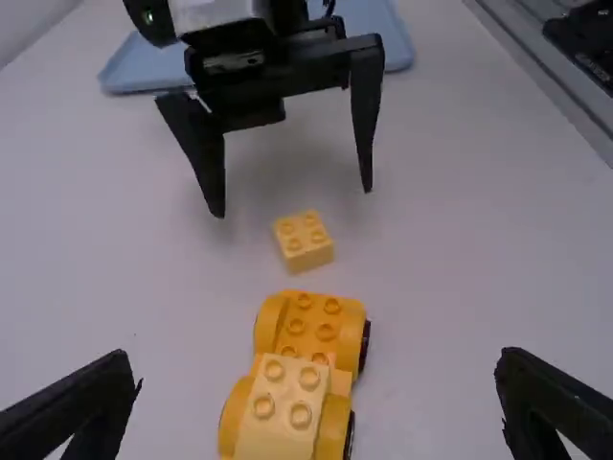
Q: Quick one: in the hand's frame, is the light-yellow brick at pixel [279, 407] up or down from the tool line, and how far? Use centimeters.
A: 6.3 down
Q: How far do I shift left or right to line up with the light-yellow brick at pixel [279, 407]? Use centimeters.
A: 1.6 left
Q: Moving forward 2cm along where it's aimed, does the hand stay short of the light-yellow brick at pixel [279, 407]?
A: yes
